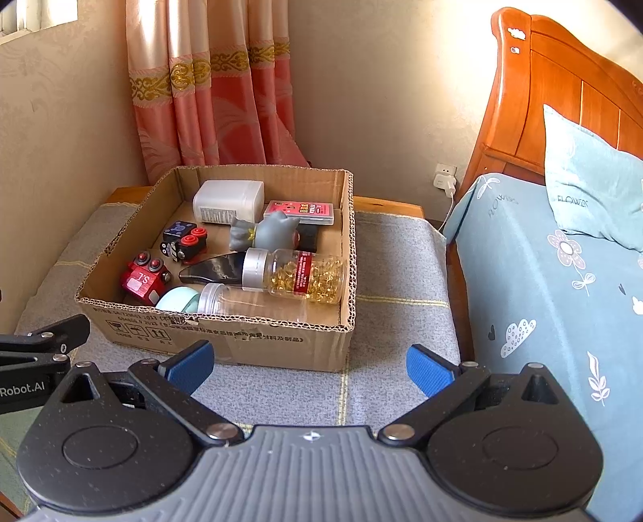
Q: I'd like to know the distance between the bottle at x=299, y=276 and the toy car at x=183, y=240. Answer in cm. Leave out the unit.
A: 14.3
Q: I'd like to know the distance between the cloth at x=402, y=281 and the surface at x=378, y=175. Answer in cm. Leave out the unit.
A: 88.2
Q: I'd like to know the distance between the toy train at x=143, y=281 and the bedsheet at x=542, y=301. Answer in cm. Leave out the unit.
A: 69.9
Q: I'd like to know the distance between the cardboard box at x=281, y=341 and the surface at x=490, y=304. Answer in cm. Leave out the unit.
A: 70.1
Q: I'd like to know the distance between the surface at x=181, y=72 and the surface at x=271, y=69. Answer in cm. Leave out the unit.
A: 30.4
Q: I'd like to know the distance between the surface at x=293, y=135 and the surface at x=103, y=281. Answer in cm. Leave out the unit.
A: 89.8
